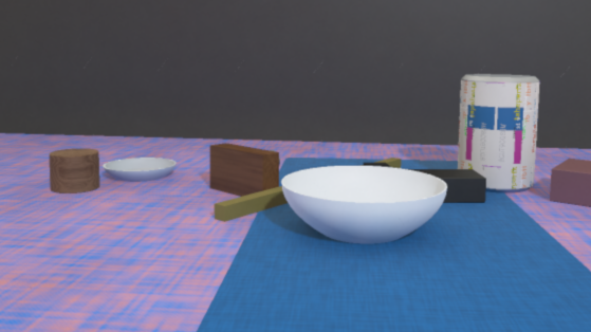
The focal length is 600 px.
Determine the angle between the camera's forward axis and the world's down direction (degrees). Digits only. 79
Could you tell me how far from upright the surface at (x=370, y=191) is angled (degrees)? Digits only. 40
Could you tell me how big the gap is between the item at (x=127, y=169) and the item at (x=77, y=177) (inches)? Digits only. 0.5
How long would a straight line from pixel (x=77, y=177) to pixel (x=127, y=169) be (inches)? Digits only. 3.7
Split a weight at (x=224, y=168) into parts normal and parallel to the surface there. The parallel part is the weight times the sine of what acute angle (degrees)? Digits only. 90
